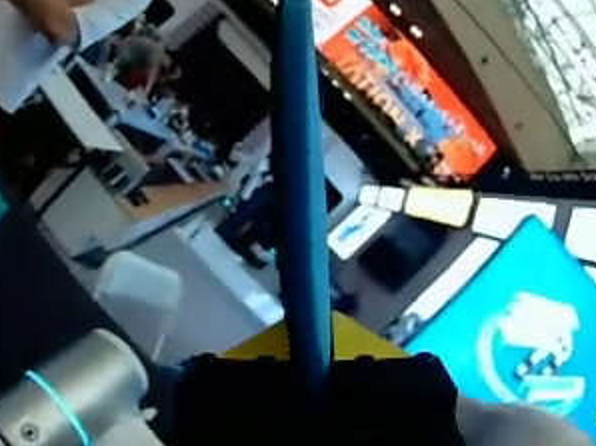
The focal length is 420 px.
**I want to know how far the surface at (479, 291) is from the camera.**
About 1.269 m.

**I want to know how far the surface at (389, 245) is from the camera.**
About 5.824 m.

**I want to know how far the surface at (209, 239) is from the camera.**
About 2.553 m.

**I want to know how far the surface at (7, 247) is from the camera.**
About 0.736 m.

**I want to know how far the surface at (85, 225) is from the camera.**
About 2.389 m.

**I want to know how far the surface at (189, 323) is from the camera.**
About 2.346 m.

